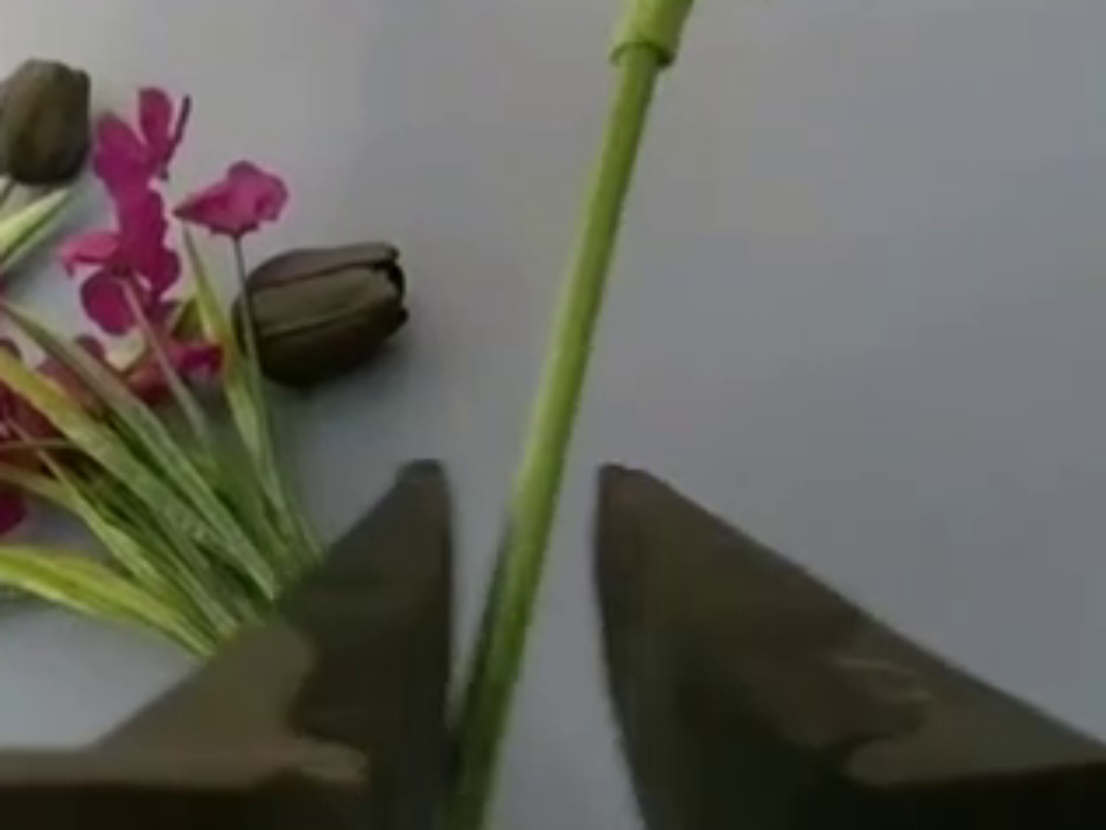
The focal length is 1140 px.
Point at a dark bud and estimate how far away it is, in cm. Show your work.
Pixel: (323, 299)
Edge pixels: (253, 331), (405, 293)
Size in pixels = sqrt((405 - 253)^2 + (331 - 293)^2) = 157 px
True size ≈ 4.0 cm
Depth = focal length * true size / size in pixels = 1140 * 4.0 / 157 = 29.0 cm
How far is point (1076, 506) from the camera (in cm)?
22.1
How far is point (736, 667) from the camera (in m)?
0.07
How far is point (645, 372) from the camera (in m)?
0.27
